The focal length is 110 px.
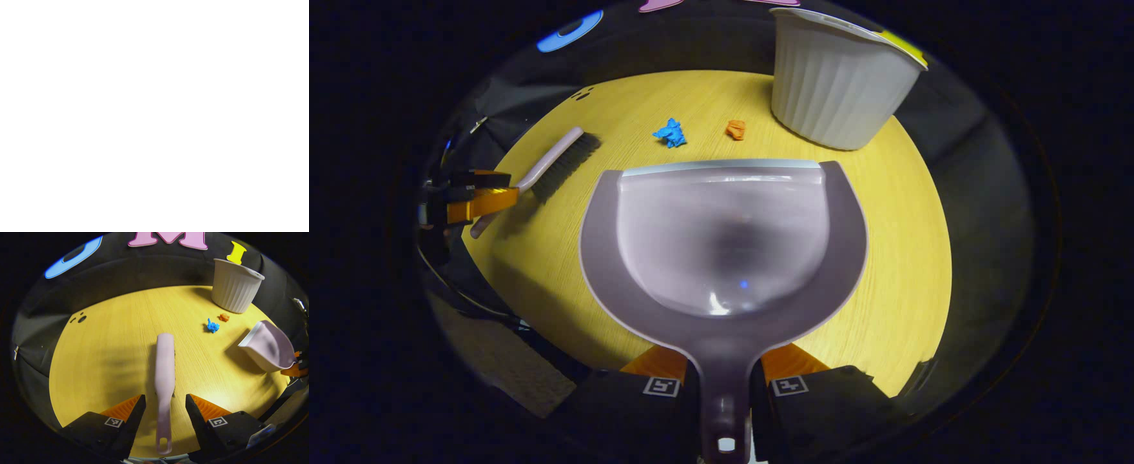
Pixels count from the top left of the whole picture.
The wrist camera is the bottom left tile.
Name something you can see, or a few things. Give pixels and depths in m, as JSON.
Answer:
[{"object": "pale lilac plastic hand broom", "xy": [164, 367], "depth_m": 0.165}, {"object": "yellow wood-grain tabletop", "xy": [111, 338], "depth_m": 0.292}]

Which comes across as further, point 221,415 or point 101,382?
point 101,382

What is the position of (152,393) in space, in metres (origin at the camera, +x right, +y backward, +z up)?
(-0.005, -0.194, -0.107)

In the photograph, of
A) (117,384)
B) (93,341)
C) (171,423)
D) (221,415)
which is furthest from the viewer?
(93,341)

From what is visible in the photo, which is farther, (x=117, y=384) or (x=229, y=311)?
(x=229, y=311)

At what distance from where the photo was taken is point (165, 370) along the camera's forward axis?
0.162 meters

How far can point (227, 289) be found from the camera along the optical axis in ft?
0.817

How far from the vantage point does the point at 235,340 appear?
0.780ft

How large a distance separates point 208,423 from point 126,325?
33.4cm

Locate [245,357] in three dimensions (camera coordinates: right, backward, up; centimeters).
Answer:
(25.5, -20.3, -2.8)

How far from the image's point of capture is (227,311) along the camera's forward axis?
31.9 centimetres

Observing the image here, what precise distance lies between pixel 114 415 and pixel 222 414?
0.368 feet

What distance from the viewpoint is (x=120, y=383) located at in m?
0.214

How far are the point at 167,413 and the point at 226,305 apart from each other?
17.71 inches

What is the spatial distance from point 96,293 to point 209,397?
628mm

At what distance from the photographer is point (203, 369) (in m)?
0.207

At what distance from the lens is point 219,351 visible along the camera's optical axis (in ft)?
0.742

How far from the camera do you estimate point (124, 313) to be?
357 millimetres
